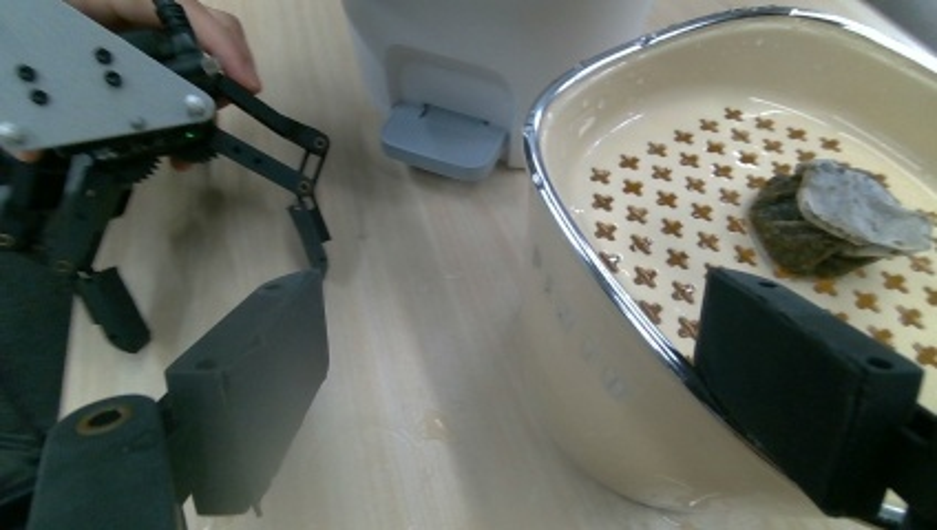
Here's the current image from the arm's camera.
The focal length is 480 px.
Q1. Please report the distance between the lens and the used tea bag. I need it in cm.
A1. 12.2 centimeters, roughly.

